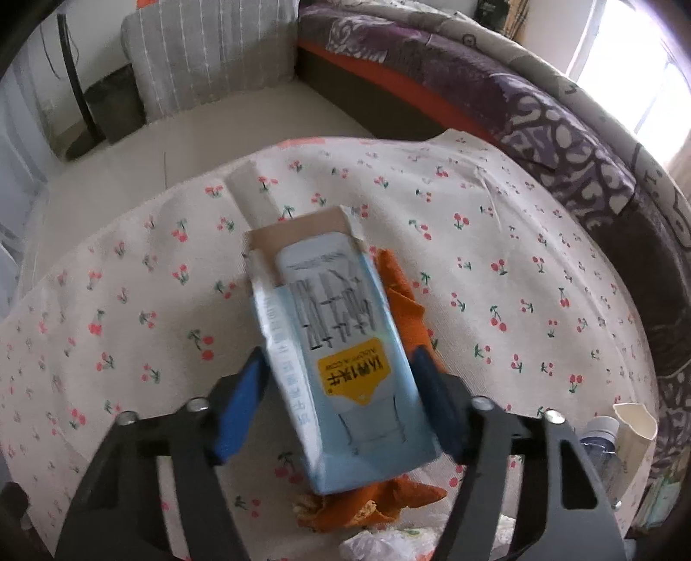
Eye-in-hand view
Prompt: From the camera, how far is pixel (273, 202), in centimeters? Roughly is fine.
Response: The camera is 17 cm from pixel (273, 202).

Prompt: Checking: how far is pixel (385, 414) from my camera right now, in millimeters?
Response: It's 90 mm away.

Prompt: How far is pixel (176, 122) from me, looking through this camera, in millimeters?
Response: Close to 698 mm.

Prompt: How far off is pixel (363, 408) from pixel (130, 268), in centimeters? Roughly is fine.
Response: 17 cm or so.

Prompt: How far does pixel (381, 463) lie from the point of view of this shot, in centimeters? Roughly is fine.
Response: Around 8 cm.

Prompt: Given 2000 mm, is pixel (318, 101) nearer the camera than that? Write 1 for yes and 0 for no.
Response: 1

